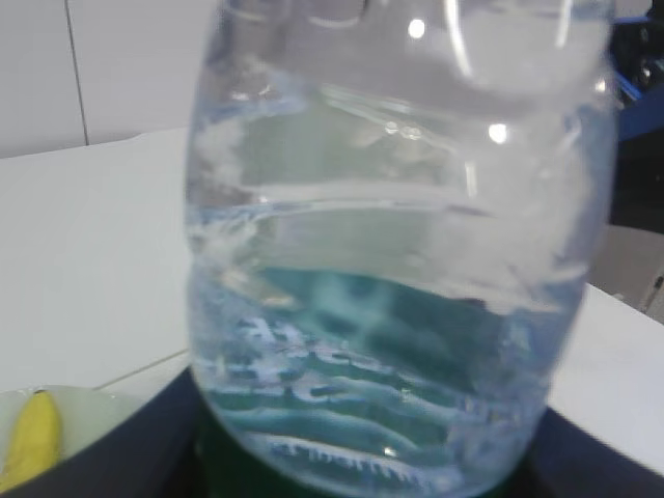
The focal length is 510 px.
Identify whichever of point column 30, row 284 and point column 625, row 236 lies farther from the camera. It would be point column 625, row 236.
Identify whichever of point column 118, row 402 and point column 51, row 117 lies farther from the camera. It would be point column 51, row 117.
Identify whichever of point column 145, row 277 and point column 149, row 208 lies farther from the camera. It would be point column 149, row 208.
